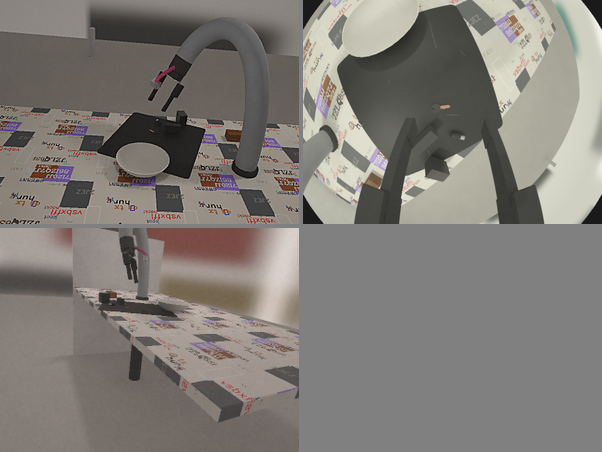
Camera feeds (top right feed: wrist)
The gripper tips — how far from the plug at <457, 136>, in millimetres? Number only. 151
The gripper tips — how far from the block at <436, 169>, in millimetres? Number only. 172
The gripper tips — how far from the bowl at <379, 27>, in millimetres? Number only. 262
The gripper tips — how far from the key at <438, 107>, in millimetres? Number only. 129
